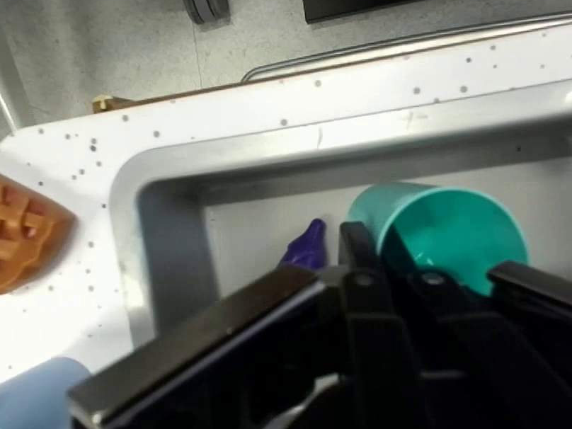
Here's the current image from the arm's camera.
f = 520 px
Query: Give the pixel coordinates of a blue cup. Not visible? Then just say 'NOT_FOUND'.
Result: x=27, y=403
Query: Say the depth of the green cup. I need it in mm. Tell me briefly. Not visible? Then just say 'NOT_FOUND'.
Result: 186 mm.
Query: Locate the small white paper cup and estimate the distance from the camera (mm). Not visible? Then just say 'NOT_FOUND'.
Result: NOT_FOUND
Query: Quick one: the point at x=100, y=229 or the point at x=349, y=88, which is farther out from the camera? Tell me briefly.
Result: Farther: the point at x=100, y=229
